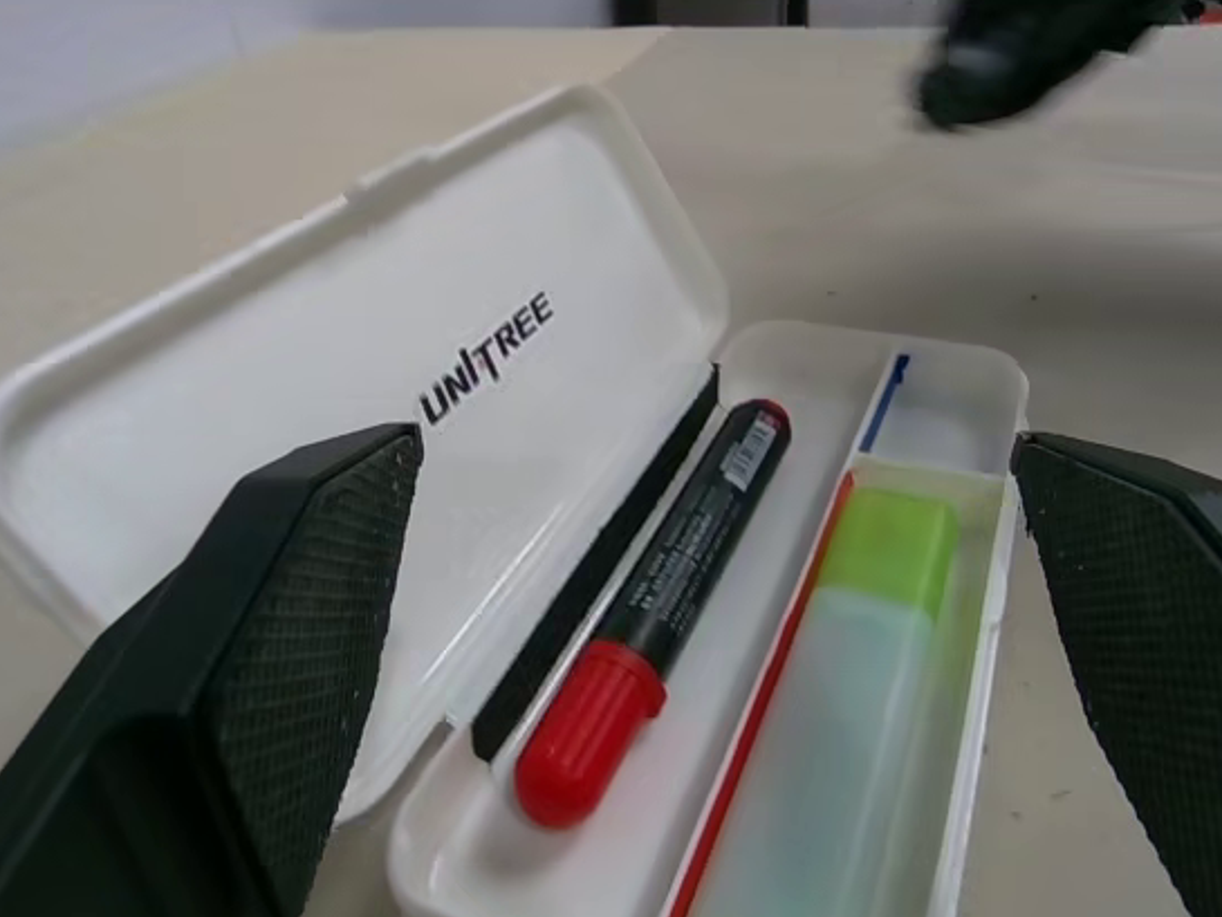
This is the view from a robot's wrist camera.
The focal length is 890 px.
A grasp on the red marker at column 613, row 689 requires a jaw opening of about 18 mm.
The red marker at column 613, row 689 sits 179 mm from the camera.
